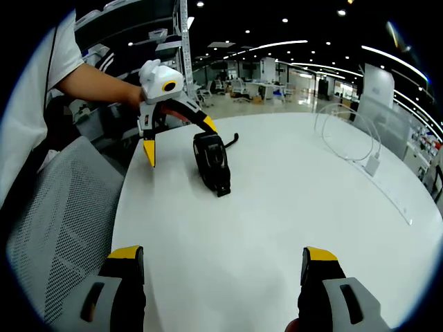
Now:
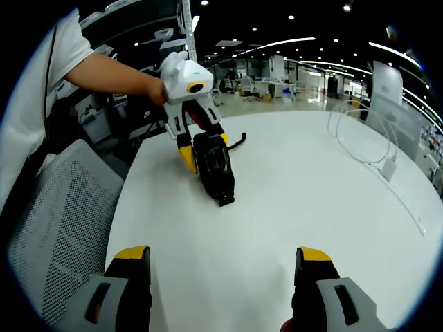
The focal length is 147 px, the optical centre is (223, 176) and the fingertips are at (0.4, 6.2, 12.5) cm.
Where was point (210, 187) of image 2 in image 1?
[209, 179]
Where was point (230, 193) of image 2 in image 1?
[227, 184]
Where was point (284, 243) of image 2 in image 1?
[279, 241]
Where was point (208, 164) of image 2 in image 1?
[208, 159]
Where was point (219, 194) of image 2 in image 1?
[217, 185]
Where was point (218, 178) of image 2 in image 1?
[216, 172]
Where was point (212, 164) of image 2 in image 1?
[211, 159]
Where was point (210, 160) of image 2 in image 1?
[210, 156]
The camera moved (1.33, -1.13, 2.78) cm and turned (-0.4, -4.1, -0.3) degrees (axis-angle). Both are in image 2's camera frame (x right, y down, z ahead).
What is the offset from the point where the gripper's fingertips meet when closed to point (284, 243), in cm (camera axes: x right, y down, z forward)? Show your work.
Same point in image 1: (279, 241)
Lens distortion: too large to triangulate
Depth ≈ 15.2 cm
Right of the camera ≈ 7.3 cm
Down from the camera ≈ 8.1 cm
Offset = (right, down, depth) − fingertips = (7.3, 8.1, 15.2) − (0.4, 6.2, 12.5) = (6.9, 1.9, 2.7) cm
Is that point where the fingertips would close? no
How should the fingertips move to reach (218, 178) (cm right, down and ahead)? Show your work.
Same point in image 1: (216, 172)
Lens distortion: small
Without the rotation = (216, 172) rotated by (0.4, 4.1, 0.3) degrees = (227, 171)
Disparity in x = 227 − 218 = 9 px, too small to triangulate
Depth ≈ 20.4 cm
Right of the camera = (x − centre x) × depth ÷ focal length = (218 − 223) × 20.4 ÷ 147 = -0.7 cm
Down from the camera = (y − centre y) × depth ÷ focal length = (178 − 176) × 20.4 ÷ 147 = 0.3 cm
Offset = (right, down, depth) − fingertips = (-0.7, 0.3, 20.4) − (0.4, 6.2, 12.5) = (-1.1, -5.9, 7.9) cm
Is that point where the fingertips would close? no
